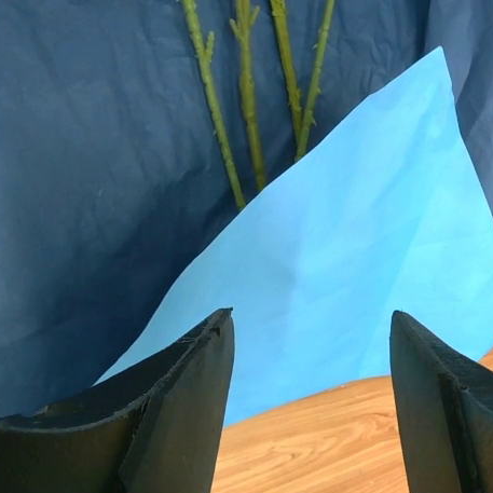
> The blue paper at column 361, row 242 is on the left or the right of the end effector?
Right.
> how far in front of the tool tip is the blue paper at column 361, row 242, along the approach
8.9 centimeters.
